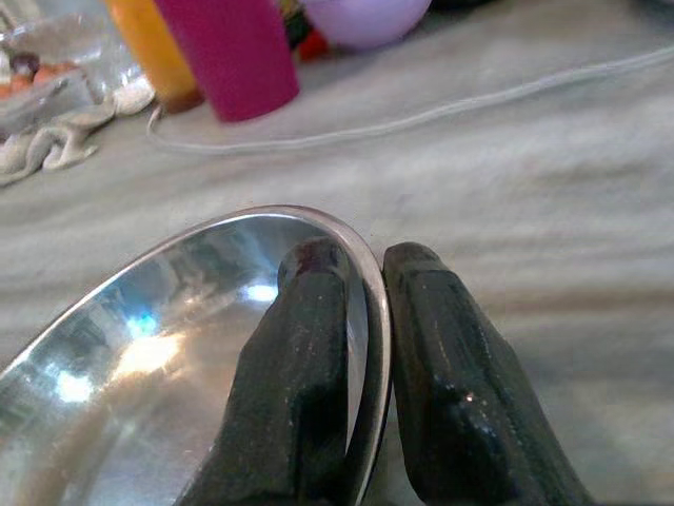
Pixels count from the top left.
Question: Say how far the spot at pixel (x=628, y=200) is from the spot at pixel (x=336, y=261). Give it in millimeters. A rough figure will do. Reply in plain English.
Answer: They're about 116mm apart.

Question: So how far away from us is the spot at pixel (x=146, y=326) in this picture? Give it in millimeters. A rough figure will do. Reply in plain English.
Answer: About 173mm.

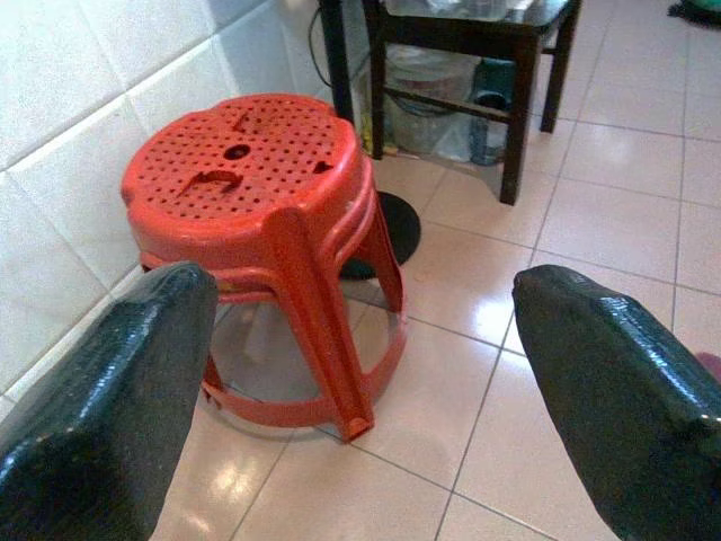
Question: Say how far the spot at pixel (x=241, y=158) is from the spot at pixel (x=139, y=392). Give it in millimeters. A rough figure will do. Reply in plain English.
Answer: They're about 513mm apart.

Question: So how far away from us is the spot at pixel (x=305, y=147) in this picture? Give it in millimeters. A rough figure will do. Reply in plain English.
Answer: About 544mm.

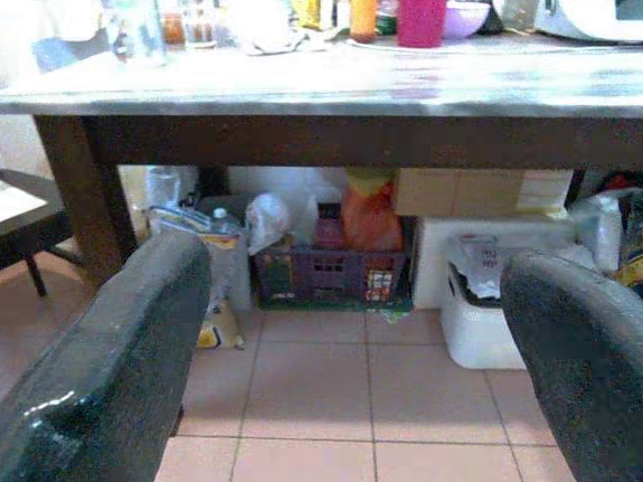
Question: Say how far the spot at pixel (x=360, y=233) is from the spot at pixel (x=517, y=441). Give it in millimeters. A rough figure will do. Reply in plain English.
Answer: They're about 578mm apart.

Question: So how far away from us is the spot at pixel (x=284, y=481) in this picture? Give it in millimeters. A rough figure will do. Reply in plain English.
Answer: About 877mm.

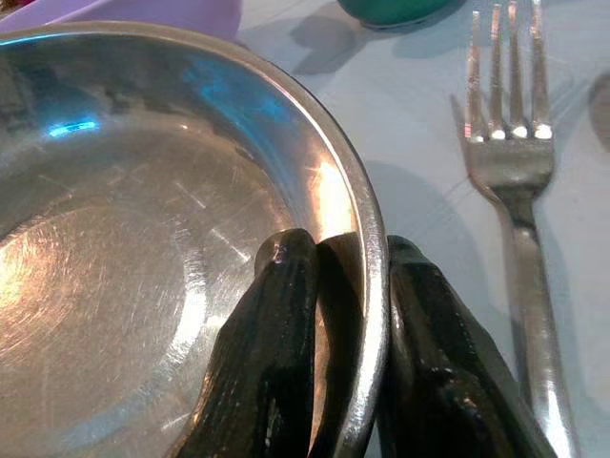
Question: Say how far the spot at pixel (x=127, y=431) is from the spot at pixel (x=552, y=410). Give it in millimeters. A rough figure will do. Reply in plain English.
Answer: They're about 102mm apart.

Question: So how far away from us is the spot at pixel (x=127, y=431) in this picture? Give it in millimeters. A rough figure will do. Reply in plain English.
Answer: About 101mm.

